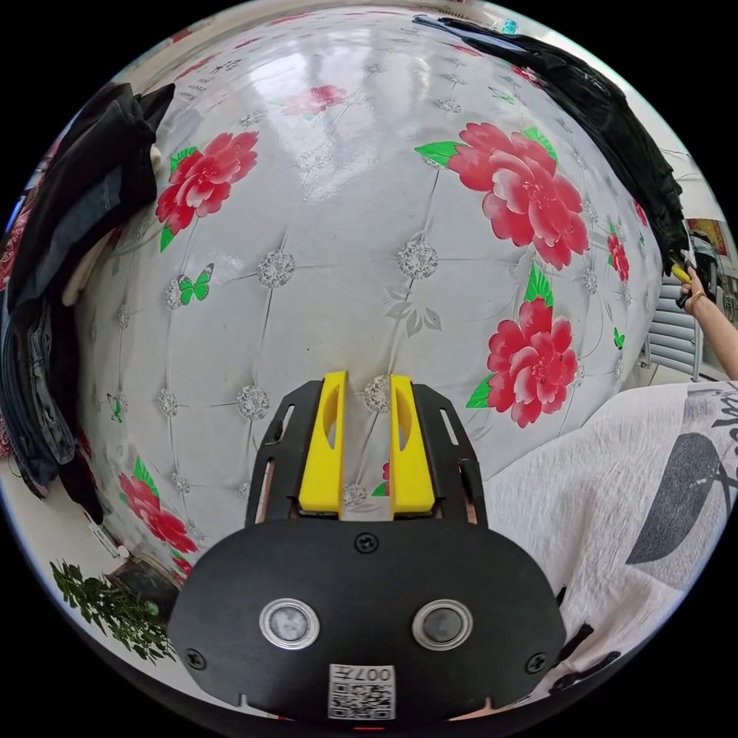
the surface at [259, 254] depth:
138 millimetres
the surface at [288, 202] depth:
131 millimetres
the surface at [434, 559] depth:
42 millimetres
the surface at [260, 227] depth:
134 millimetres
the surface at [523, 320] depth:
155 millimetres
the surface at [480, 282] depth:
148 millimetres
